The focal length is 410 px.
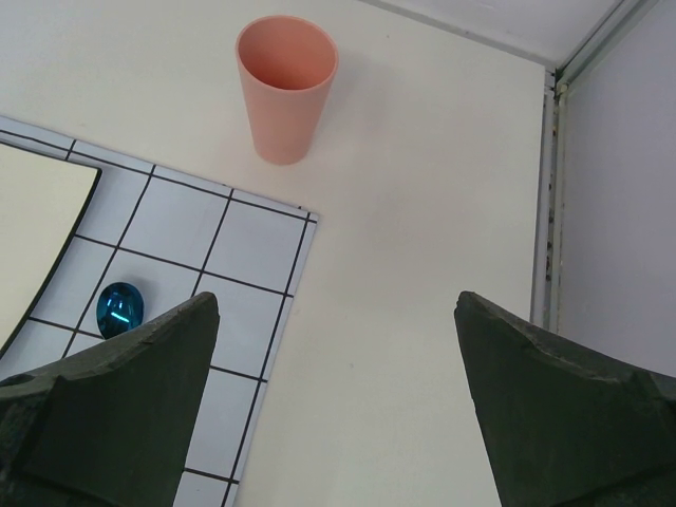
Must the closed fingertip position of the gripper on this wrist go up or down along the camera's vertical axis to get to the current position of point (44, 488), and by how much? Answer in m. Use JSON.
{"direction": "down", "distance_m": 0.021}

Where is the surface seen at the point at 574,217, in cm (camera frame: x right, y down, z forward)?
(29.8, -4.6, 52.3)

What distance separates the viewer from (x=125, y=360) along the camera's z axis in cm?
8.6

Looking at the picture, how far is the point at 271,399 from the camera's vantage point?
1.199ft

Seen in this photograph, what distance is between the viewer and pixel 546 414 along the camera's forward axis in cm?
8.5

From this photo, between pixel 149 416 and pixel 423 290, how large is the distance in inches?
14.22

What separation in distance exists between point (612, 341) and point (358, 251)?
0.270 meters

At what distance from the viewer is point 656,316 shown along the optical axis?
37.2 centimetres

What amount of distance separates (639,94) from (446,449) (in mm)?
453

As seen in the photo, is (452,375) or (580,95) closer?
(452,375)

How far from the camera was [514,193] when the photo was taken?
0.501 m

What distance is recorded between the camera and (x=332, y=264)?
423mm

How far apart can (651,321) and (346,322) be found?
0.921 feet

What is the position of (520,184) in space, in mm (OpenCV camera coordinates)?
(222, -86, 509)

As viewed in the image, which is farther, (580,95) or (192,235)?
(580,95)

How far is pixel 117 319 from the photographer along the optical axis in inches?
13.54

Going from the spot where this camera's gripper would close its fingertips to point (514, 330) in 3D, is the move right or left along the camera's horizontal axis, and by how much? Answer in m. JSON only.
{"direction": "right", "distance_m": 0.046}

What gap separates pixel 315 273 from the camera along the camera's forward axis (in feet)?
1.367

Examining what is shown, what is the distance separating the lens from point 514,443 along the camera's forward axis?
0.101 meters

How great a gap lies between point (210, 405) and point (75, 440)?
31.0 centimetres

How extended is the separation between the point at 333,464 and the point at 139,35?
1.691ft

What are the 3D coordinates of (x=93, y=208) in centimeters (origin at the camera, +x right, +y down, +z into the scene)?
(-24.1, -4.4, 39.8)

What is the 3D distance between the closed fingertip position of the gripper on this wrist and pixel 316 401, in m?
0.253

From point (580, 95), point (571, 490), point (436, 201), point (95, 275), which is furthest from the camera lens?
point (580, 95)

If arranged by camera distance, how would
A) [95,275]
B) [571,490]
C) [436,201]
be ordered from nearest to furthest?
[571,490]
[95,275]
[436,201]

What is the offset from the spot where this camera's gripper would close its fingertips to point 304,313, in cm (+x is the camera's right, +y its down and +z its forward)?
(-3.3, 4.1, 25.0)

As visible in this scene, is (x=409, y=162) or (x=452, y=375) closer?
(x=452, y=375)
